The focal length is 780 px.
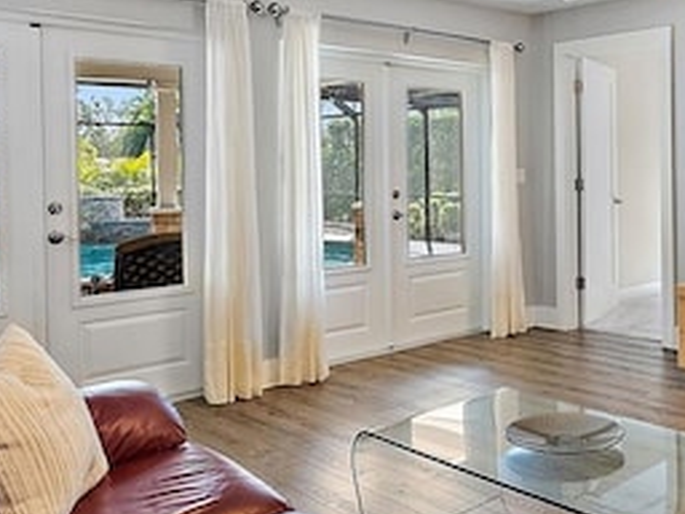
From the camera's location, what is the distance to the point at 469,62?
558cm

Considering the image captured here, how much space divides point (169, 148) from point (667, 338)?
132 inches

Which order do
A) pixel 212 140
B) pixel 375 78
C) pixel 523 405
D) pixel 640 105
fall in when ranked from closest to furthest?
1. pixel 523 405
2. pixel 212 140
3. pixel 375 78
4. pixel 640 105

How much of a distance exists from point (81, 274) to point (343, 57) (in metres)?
2.03

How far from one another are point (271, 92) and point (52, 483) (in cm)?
314

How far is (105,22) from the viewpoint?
4246mm

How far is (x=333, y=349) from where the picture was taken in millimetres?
5276

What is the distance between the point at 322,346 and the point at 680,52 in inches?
117

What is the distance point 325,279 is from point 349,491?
208cm

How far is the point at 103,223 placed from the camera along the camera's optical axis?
14.4 feet

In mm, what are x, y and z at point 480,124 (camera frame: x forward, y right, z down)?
(5761, 1056, -1009)

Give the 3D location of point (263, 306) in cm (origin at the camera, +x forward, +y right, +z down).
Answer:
(476, -40, 27)

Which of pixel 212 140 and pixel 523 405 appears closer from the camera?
pixel 523 405

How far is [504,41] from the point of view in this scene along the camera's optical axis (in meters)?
5.66

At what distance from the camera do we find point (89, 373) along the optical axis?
4.43 m

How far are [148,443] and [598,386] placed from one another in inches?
106

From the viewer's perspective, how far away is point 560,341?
5.48 meters

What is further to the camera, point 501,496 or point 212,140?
point 212,140

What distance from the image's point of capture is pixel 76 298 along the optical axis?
14.3ft

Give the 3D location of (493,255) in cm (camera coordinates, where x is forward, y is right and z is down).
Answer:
(572, 114, -1)

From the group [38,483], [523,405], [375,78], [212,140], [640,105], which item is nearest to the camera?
[38,483]

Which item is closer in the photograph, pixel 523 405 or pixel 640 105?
pixel 523 405

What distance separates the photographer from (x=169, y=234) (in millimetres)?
4569
